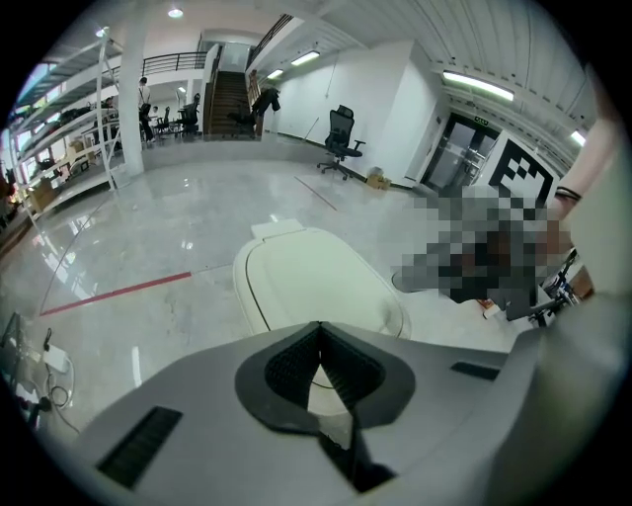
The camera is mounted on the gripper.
- nearest to cam (the surface at [431, 195]|the surface at [387, 158]): The surface at [387, 158]
- distance from camera to the surface at [313, 165]: 2.58 meters
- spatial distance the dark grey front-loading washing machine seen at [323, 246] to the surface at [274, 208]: Not visible
- office chair in frame: Yes
